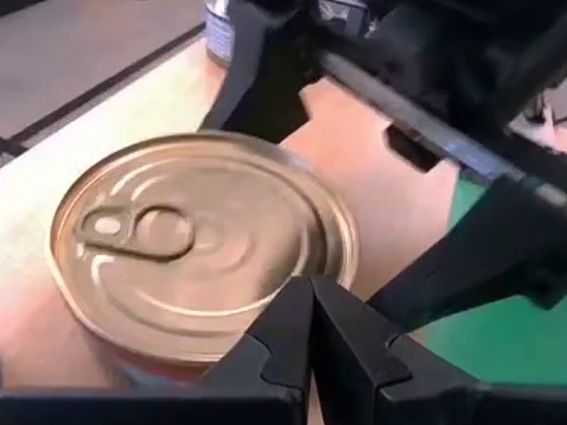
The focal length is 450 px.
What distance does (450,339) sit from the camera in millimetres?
325

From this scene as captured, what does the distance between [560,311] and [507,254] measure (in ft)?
0.99

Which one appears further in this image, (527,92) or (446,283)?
(527,92)

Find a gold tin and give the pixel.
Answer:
(202, 250)

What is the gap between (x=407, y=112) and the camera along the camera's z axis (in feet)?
0.47

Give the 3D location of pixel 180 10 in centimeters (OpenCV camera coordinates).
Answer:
(-61.9, -120.9, 270.0)

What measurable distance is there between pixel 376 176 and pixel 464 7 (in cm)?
33.7

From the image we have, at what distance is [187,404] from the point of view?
0.03 m

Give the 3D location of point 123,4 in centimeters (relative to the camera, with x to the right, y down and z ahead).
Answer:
(-95.8, -123.9, 268.0)

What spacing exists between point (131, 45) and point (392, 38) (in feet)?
8.10

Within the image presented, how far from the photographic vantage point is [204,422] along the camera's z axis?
0.03 metres

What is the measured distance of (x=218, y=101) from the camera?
6.41 inches

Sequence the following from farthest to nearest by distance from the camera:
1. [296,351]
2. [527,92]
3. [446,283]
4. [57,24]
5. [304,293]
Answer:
[57,24]
[527,92]
[446,283]
[304,293]
[296,351]

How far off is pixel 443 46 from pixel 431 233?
0.958ft

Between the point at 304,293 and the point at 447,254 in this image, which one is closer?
the point at 304,293

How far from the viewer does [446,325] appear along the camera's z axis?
33.3 cm

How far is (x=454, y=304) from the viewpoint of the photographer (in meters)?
0.12

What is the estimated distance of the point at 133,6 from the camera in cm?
267.8
